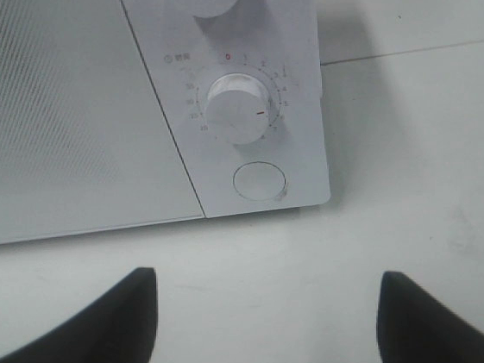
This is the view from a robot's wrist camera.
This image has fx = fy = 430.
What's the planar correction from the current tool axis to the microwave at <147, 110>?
left: 7.0 centimeters, then up: 2.3 centimeters
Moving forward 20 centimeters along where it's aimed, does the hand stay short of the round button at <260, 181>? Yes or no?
no
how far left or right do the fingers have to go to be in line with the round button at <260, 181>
left: 0.4 centimeters
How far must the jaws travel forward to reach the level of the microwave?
15.7 centimeters
